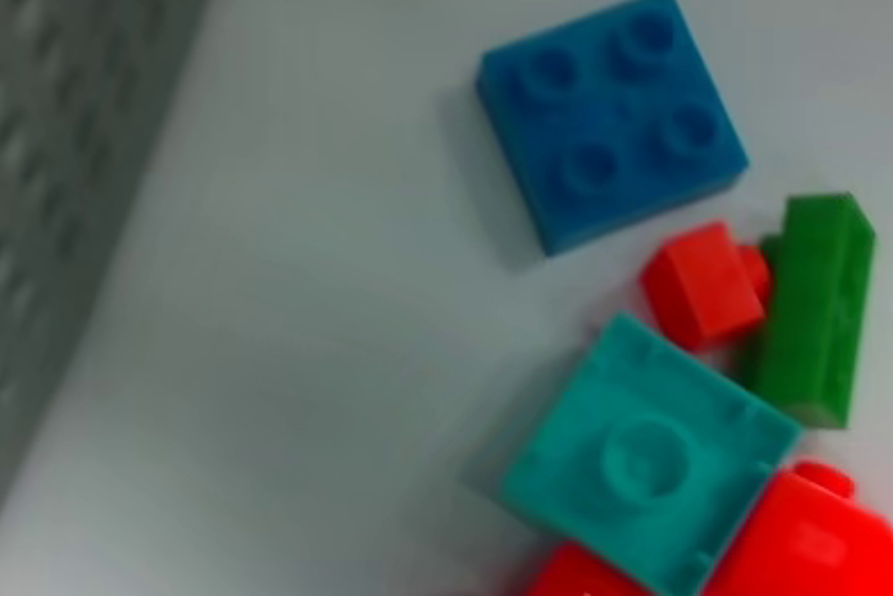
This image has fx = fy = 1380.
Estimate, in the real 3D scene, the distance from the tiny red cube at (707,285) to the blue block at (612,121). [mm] 29 millimeters.
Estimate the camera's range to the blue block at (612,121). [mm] 202 millimeters.
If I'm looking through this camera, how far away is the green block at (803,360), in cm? 19.3 centimeters.
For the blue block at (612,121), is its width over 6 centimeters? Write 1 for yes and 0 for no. 0
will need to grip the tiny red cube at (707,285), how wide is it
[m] 0.017 meters.
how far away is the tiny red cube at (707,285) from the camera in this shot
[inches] 7.6 inches.
